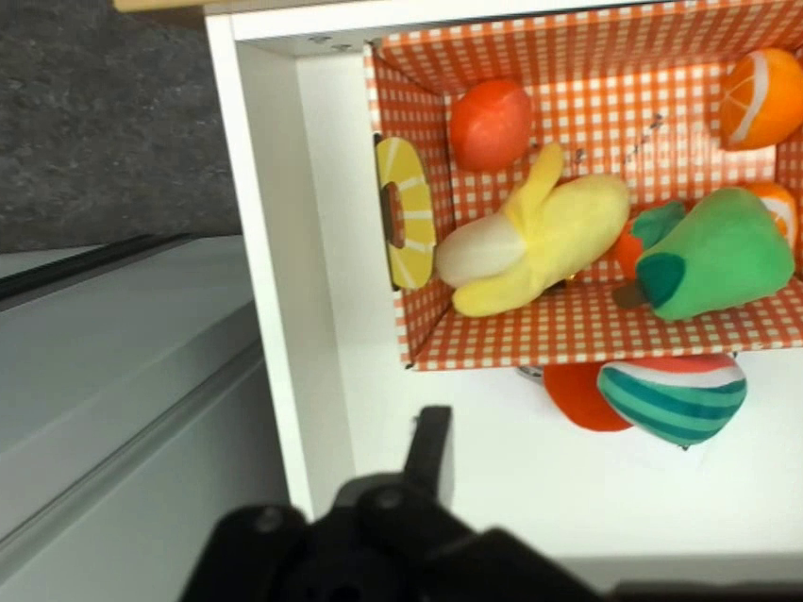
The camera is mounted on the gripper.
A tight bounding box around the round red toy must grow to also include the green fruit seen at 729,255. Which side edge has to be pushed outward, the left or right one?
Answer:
Right.
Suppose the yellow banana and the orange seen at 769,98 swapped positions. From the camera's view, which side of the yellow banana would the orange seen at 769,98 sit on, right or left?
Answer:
Left.
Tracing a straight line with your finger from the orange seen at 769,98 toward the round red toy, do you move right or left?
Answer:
Left.
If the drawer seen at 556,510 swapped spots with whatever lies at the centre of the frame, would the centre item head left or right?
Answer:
Right.
